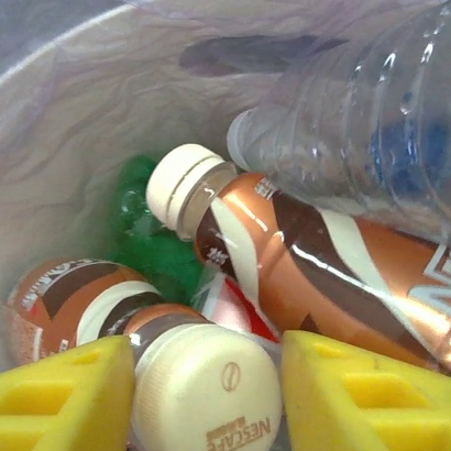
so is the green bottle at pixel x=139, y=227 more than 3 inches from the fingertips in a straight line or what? Yes.
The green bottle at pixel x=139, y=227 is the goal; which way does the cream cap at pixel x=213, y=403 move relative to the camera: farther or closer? Farther.
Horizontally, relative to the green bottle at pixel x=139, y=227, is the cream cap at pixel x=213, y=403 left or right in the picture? Right.
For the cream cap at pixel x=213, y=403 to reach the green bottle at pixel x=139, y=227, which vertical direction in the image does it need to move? Up.
